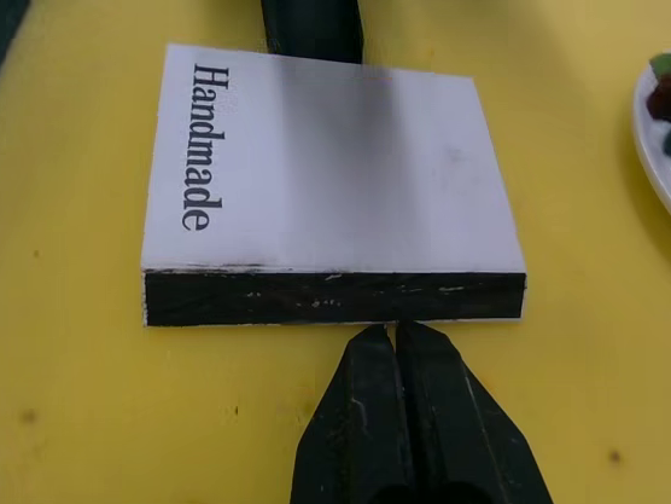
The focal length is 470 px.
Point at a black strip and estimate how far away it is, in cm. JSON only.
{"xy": [178, 299], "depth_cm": 9.2}
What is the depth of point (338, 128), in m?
0.114
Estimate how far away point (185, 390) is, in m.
0.089
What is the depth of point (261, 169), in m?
0.104
